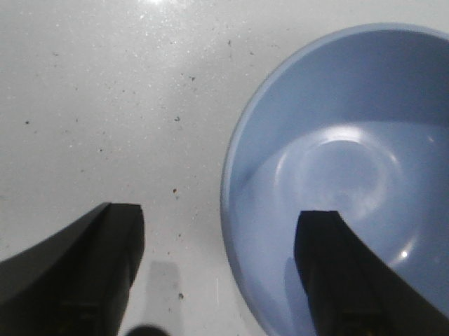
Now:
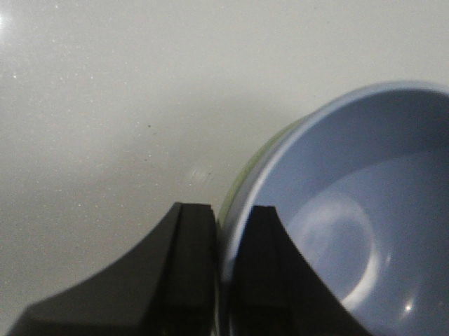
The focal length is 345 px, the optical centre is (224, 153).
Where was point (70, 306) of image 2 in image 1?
on the gripper
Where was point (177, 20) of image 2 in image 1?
out of view
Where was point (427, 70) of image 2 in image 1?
out of view
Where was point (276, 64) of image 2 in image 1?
out of view
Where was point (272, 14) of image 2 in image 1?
out of view
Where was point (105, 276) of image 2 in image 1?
on the gripper
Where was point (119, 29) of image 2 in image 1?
out of view
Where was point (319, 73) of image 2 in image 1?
out of view
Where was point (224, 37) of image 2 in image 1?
out of view
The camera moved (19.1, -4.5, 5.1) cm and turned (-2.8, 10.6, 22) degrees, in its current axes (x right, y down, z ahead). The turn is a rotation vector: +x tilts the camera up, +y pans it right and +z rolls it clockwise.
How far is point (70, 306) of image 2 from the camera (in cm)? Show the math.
Match in image 1: it moves with the camera, so can't triangulate
Depth by eye ≈ 6.2 cm
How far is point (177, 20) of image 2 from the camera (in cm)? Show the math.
Match in image 1: out of view, so can't triangulate
Depth by eye ≈ 18.0 cm
